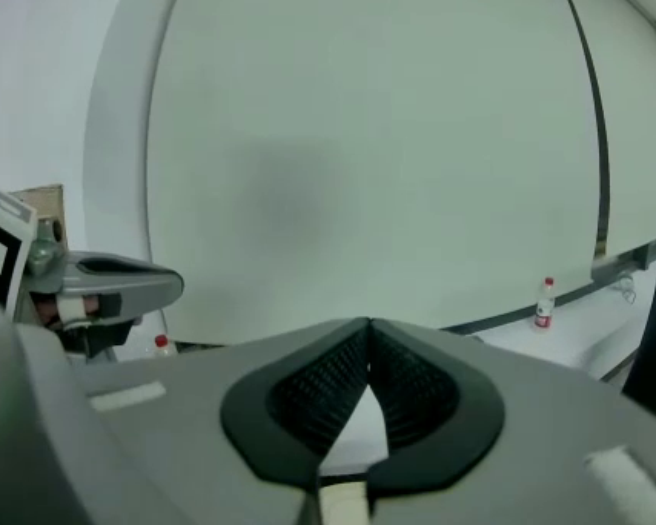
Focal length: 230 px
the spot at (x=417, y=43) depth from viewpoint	454 mm
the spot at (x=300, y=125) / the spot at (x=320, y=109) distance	68 mm
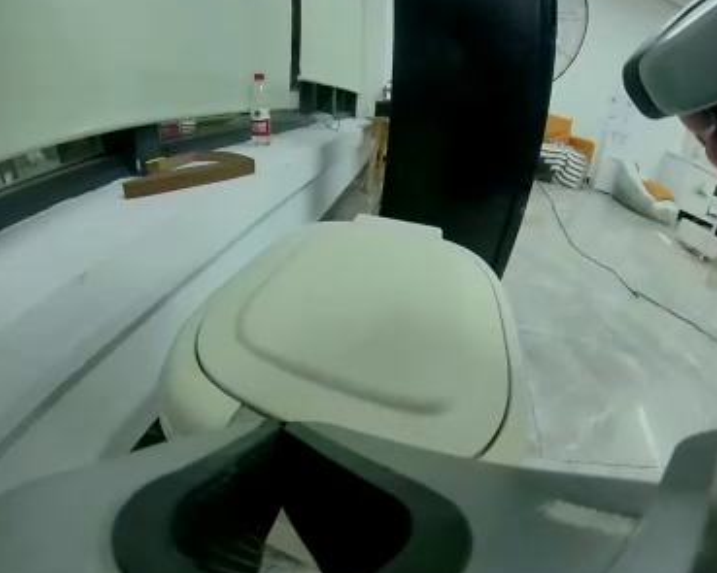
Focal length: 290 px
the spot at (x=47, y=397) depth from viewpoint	176 mm
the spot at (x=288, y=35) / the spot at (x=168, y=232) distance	1084 mm
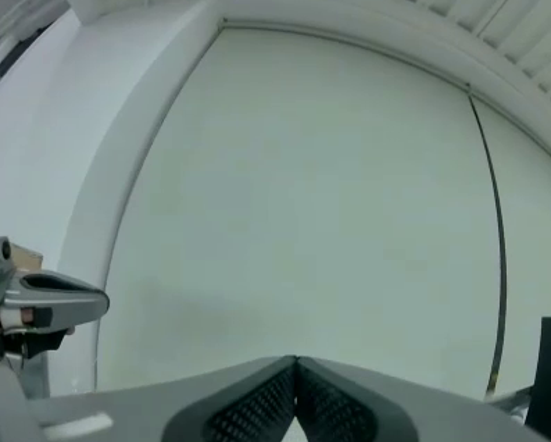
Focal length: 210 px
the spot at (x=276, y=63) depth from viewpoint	1013 mm
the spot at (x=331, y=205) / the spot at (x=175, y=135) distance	702 mm
